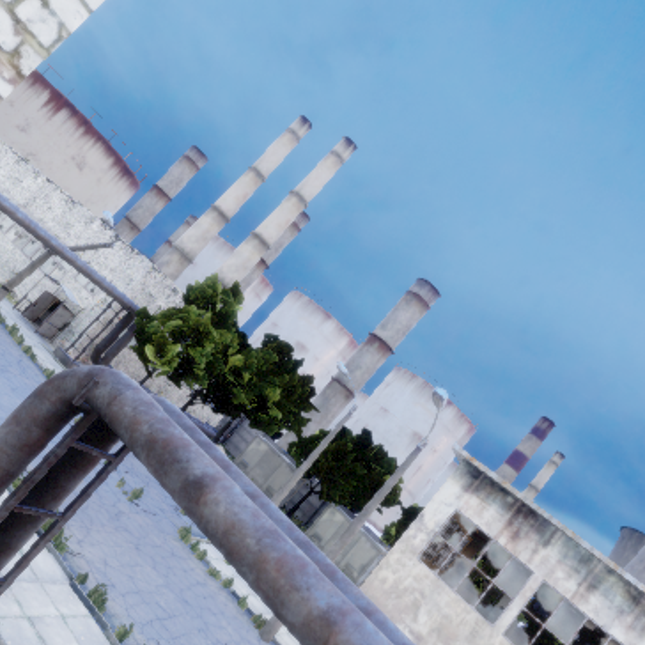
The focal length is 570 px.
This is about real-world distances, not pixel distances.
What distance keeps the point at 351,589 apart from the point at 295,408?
35.0 metres

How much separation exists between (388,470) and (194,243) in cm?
3218

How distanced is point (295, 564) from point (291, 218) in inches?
2258

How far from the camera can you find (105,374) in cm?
684

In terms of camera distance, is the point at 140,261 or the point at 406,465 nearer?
the point at 406,465

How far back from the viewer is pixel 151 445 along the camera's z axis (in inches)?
242

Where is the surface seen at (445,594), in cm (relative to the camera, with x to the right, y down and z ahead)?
(485, 1083, 2184)

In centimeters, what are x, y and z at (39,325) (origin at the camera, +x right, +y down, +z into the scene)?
(-1880, 34, 3751)

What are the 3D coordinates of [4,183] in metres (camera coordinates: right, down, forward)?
(-24.67, -10.57, 44.38)

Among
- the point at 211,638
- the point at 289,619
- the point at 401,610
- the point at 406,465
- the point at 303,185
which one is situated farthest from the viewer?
the point at 303,185

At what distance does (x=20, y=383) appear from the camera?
23597mm

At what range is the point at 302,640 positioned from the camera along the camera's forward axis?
491 cm

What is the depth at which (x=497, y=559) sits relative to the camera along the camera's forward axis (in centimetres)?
3551

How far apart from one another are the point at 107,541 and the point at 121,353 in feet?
75.0

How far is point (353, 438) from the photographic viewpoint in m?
52.2

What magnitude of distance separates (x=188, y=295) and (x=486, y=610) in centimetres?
2824

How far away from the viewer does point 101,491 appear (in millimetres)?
19714

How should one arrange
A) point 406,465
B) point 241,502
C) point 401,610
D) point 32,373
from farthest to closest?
point 32,373 > point 401,610 > point 406,465 > point 241,502

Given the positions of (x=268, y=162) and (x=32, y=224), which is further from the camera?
(x=268, y=162)

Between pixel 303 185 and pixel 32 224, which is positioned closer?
pixel 32 224

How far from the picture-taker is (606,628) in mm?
19893

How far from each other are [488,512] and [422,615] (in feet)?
15.8

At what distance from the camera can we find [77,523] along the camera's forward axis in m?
16.0
